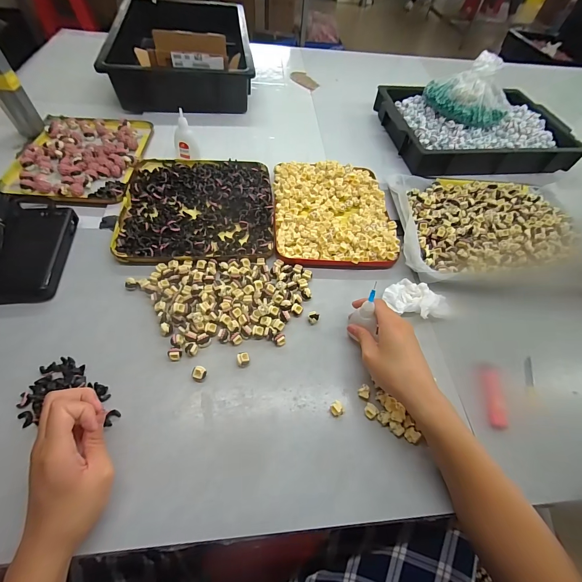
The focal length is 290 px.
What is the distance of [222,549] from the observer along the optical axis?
1.468 ft

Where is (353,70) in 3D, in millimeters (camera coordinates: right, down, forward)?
(187, -661, 882)

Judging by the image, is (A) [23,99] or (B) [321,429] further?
(A) [23,99]

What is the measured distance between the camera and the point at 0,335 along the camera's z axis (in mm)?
356

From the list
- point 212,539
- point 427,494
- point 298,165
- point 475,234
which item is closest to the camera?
point 212,539

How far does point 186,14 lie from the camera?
801 millimetres

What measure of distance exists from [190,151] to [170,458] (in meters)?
0.510

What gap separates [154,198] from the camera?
0.501 m

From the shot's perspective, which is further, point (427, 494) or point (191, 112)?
point (191, 112)

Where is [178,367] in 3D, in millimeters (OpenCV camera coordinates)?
(-136, 93, 358)

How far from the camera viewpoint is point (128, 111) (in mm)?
666

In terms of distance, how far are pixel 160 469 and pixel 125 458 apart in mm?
40

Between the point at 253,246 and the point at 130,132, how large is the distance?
393mm

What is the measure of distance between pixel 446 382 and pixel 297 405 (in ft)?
0.705

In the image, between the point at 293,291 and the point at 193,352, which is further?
the point at 293,291

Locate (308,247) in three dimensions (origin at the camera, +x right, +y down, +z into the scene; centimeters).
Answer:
(2.8, -6.8, 46.8)

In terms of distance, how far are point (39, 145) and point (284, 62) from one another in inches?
26.76

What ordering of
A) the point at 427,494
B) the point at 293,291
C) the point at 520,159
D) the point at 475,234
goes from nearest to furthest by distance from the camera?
the point at 427,494, the point at 293,291, the point at 475,234, the point at 520,159

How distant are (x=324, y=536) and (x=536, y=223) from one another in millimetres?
622

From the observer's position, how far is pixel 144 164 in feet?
1.794

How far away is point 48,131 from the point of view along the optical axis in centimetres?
57.6

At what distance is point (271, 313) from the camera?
40.1cm

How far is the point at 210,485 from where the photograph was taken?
0.987 ft
